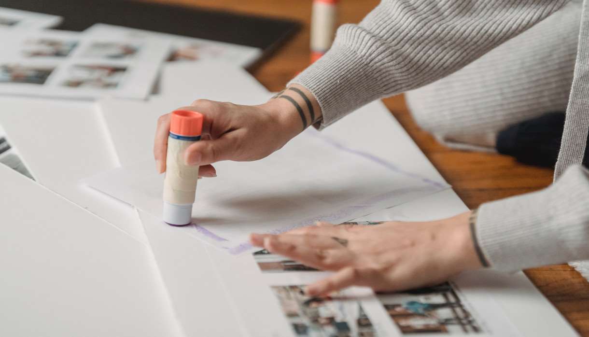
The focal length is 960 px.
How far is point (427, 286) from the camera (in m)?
0.75
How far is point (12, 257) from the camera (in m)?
0.76
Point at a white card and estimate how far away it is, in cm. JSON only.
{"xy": [277, 190], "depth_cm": 87.7}
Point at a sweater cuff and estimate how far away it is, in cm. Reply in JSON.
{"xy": [341, 79], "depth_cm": 86.0}
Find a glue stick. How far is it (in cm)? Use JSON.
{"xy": [179, 169], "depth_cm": 76.9}
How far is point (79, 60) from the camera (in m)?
1.17
